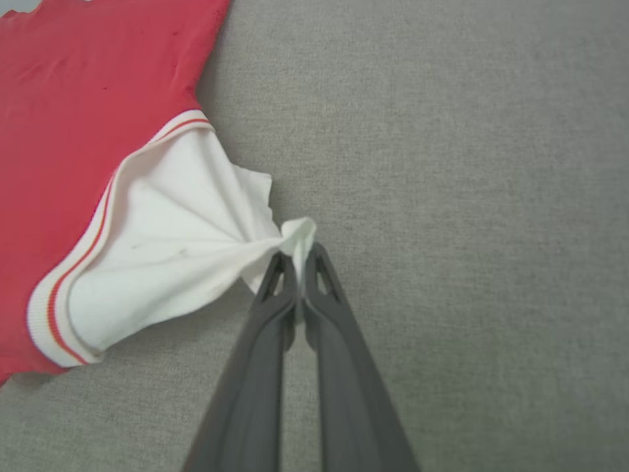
- estimated depth of point (545, 98) (metres): 0.200
- Distance (point (626, 164), point (81, 26)) (metres): 0.433
- measured depth of point (544, 92) (metres): 0.202
- closest between point (626, 164) and point (30, 117): point (626, 164)
- viewer distance to point (494, 38) (metres): 0.226
- point (494, 38) to point (30, 117) straight line (metres): 0.352
- measured depth of point (362, 40) (metres): 0.237
